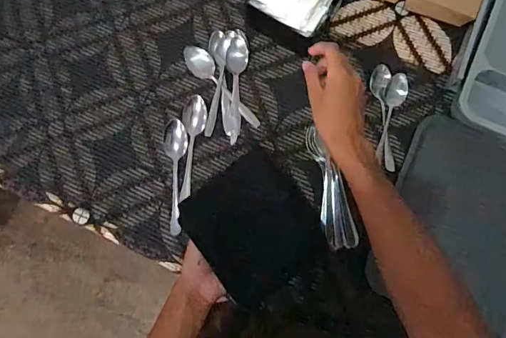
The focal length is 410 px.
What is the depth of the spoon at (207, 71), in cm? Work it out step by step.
Edge pixels: (184, 48), (260, 124)
Physical size across the line of sight ~ 17.2 cm
Size in the image = sqrt((260 - 184)**2 + (124 - 48)**2) = 107 px
Distance from the camera = focal length * physical size / size in the image = 410 * 17.2 / 107 = 65.9 cm
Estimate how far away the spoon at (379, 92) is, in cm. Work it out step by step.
Edge pixels: (382, 63), (385, 168)
Physical size across the line of sight ~ 16.3 cm
Size in the image = sqrt((385 - 382)**2 + (168 - 63)**2) = 105 px
Distance from the camera = focal length * physical size / size in the image = 410 * 16.3 / 105 = 63.6 cm
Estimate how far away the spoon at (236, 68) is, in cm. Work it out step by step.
Edge pixels: (236, 35), (236, 141)
Physical size across the line of sight ~ 16.8 cm
Size in the image = 141 - 35 = 106 px
Distance from the camera = focal length * physical size / size in the image = 410 * 16.8 / 106 = 65.0 cm
